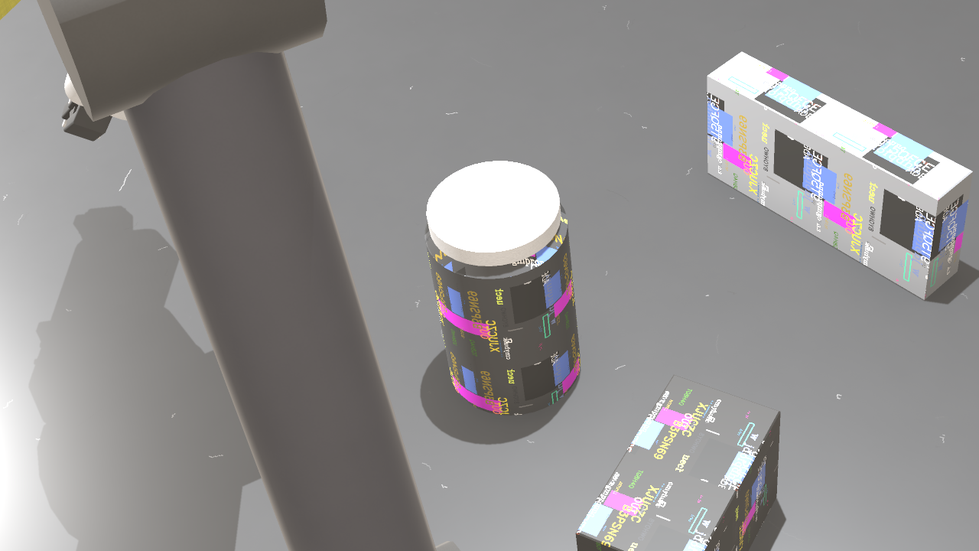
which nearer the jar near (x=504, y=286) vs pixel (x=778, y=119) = the jar near (x=504, y=286)
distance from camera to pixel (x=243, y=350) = 0.592 meters
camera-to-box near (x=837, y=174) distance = 1.006 meters
